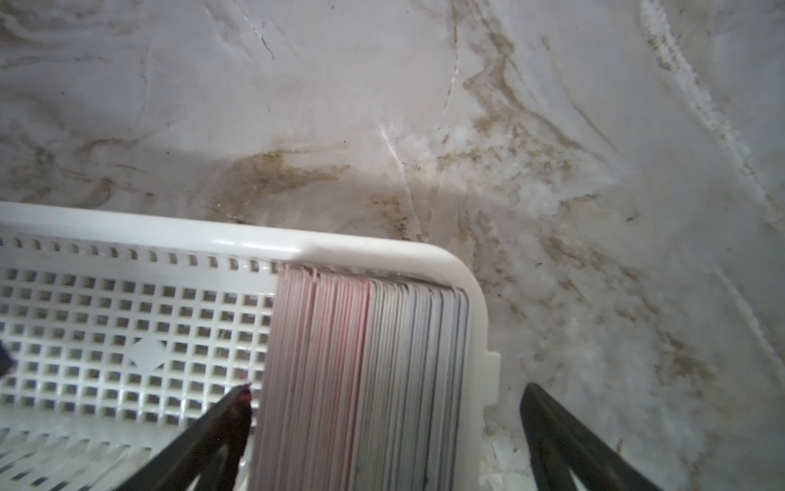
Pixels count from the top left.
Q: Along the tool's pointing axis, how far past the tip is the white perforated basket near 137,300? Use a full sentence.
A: Along the tool axis, the white perforated basket near 137,300 sits beyond the tool tip by 3.7 cm.
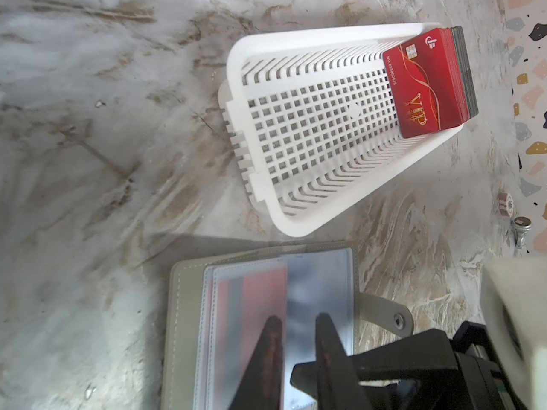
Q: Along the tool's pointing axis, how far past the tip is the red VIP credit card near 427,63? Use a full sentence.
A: Along the tool axis, the red VIP credit card near 427,63 sits beyond the tool tip by 22.2 cm.
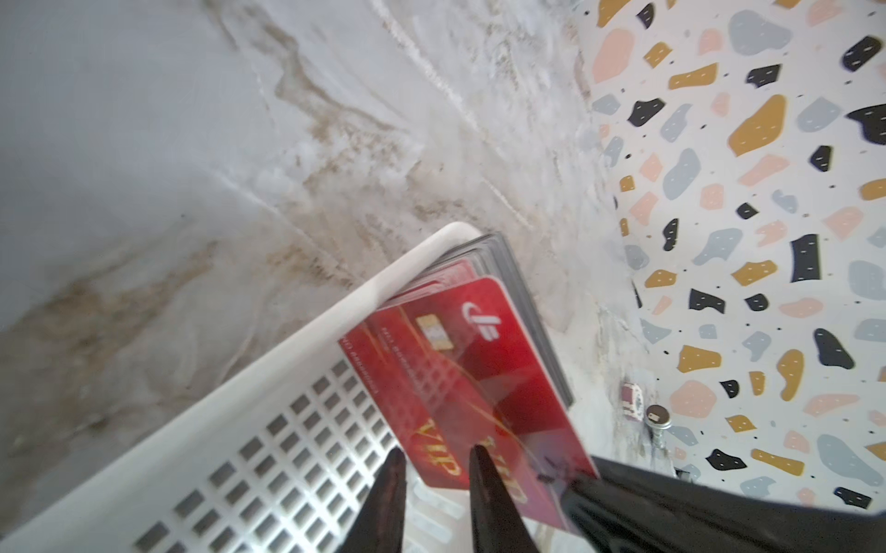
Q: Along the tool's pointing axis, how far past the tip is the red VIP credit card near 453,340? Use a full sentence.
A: Along the tool axis, the red VIP credit card near 453,340 sits beyond the tool tip by 1.1 cm.
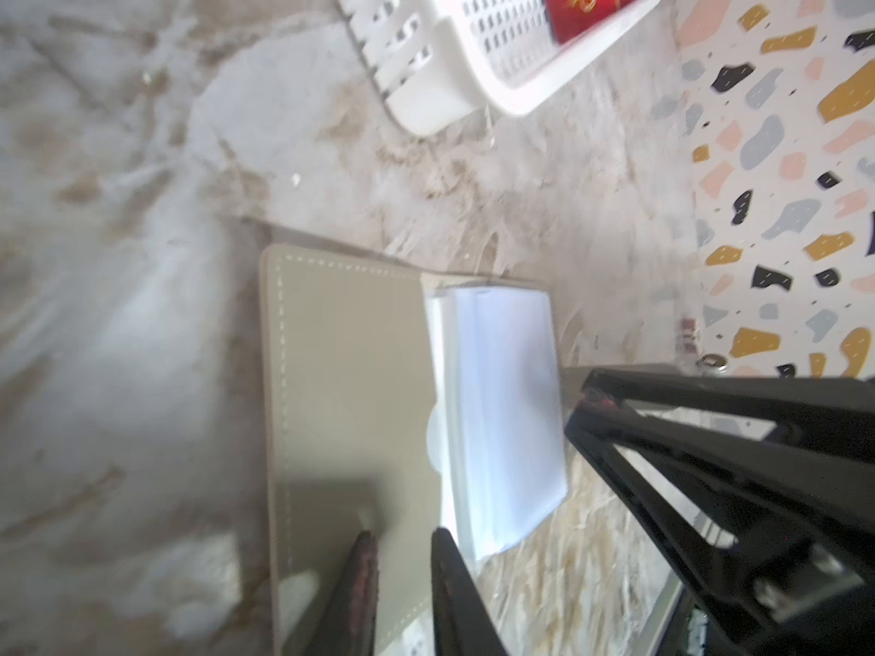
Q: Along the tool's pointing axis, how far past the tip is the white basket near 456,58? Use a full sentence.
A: Along the tool axis, the white basket near 456,58 sits beyond the tool tip by 4.9 cm.
